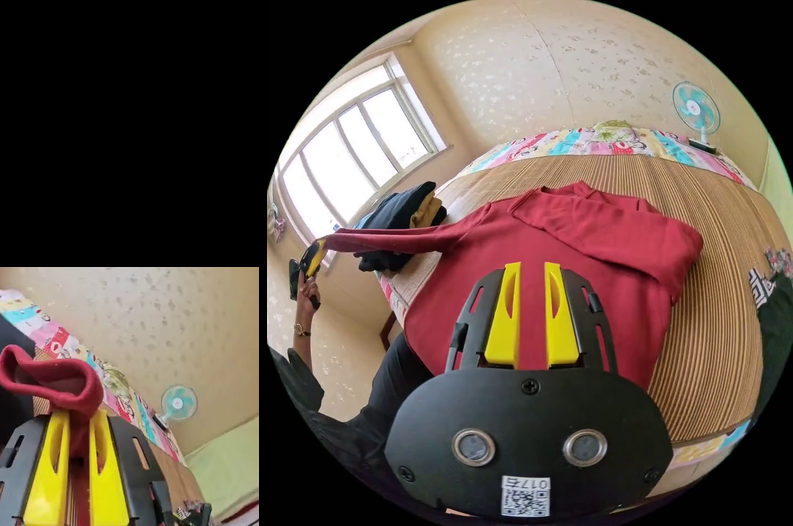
The distance separating the fan @ (x=178, y=401) and the point at (x=12, y=317) is roughly one hundred eighty centimetres.
From the camera, the point at (x=222, y=434) is more distant than the fan @ (x=178, y=401) by seventy-seven centimetres.
Seen from the camera, of the point at (x=216, y=479) and the point at (x=232, y=431) the further one is the point at (x=232, y=431).
Of the point at (x=222, y=469) and the point at (x=114, y=293), the one farther from the camera is the point at (x=222, y=469).
